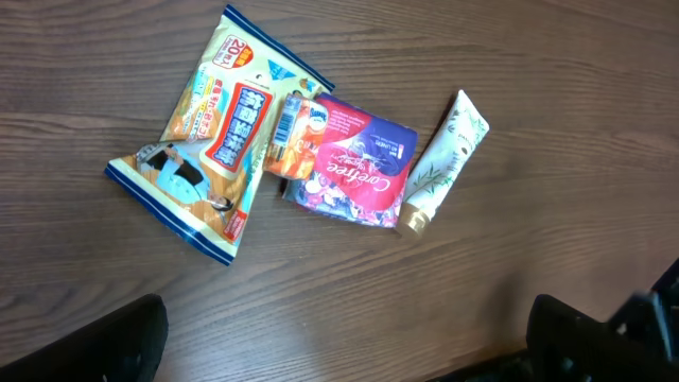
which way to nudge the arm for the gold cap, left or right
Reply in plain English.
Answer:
Right, judging by the image.
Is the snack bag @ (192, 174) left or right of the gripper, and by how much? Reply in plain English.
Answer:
Roughly 0.137 m to the left.
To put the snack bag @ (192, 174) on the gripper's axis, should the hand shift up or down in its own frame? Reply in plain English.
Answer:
Move down.
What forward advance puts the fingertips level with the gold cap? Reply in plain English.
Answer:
Still 0.290 m.
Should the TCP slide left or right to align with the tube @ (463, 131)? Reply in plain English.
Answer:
Right, judging by the image.
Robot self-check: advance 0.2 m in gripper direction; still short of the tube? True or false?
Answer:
True.
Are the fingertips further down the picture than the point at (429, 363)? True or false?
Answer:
False.
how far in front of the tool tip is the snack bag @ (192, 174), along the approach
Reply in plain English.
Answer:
About 0.223 m, forward only.
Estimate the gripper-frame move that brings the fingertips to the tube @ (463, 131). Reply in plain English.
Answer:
Go 0.165 m to the right, 0.059 m down and 0.383 m forward.
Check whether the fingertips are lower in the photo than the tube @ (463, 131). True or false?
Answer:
True.
